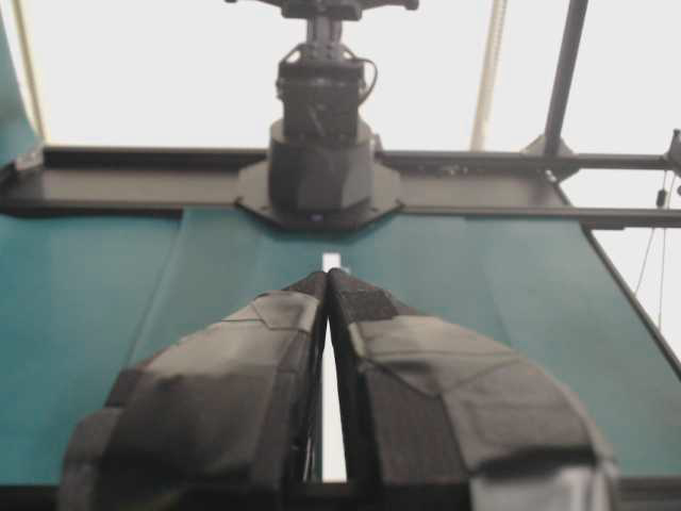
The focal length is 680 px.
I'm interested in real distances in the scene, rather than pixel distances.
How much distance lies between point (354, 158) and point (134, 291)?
261 mm

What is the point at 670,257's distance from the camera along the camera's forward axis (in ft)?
2.349

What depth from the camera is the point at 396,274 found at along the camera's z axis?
24.64 inches

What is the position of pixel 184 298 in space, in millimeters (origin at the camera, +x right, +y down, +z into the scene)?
(-125, 41, 587)

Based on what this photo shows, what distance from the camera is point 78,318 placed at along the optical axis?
563mm

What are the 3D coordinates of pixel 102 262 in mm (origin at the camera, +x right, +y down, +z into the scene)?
(-215, 11, 645)

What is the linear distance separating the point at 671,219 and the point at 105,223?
611 mm

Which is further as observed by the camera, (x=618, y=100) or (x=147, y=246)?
(x=618, y=100)

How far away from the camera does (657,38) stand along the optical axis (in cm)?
111.4

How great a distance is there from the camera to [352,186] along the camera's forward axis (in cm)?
72.3

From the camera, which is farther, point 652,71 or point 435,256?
point 652,71

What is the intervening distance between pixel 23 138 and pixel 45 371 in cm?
42.0

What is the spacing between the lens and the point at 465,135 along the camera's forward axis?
1212 mm

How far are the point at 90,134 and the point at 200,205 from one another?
571mm

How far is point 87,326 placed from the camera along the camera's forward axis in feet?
1.818

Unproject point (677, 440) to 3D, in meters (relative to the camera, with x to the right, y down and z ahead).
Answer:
(0.232, 0.126, 0.447)

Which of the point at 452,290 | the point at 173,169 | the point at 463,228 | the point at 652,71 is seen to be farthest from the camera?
the point at 652,71

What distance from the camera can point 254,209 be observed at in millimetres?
727

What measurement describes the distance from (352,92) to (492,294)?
23.6 centimetres

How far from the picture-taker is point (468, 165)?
857mm

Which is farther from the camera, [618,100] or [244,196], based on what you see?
[618,100]

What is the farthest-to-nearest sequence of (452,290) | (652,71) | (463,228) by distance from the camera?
(652,71) → (463,228) → (452,290)

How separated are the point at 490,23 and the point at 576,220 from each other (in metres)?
0.508
